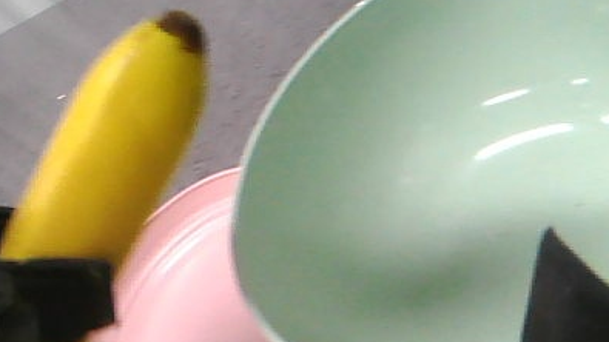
From the wrist camera's view, if the gripper slides right, is it moving toward or away from the banana at <122, 134>?
A) away from
B) toward
-> A
To centre the bowl at <554, 73> in the shot, which way should the camera pan, right or left?
A) left
B) right
-> B
To grab the banana at <122, 134>, should the operator jog the gripper to the left or right, as seen in the camera image?
A) left
B) right
-> A
